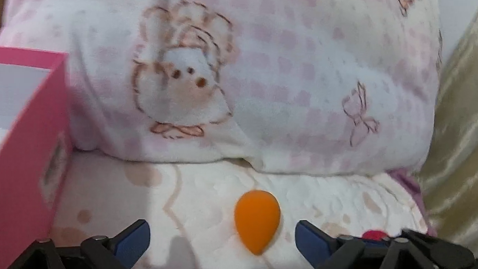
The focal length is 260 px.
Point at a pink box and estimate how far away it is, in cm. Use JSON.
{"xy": [13, 211], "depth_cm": 9.1}
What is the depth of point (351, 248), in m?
0.08
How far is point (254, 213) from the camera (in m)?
0.19
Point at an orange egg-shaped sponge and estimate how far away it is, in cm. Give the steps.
Position in the image: (258, 209)
Opposite edges: (242, 242), (269, 193)
Size in the image = √((269 − 242)² + (242 − 193)²) = 56 px
Actual size ≈ 4.3 cm
Distance from the camera = focal length × actual size / size in the image = 260 × 4.3 / 56 = 20.0 cm
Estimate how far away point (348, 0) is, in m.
0.20
